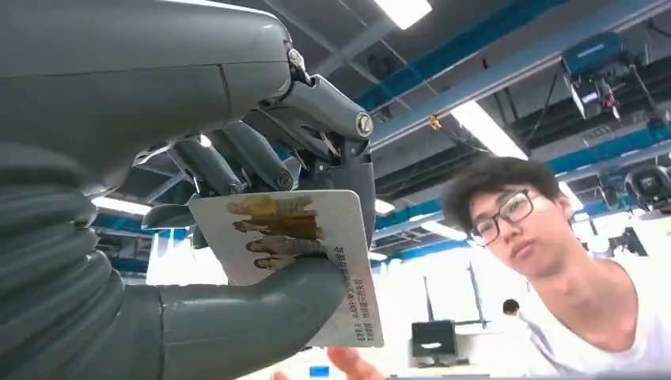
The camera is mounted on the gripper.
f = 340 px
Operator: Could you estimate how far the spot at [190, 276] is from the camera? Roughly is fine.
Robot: That's 4.4 m.
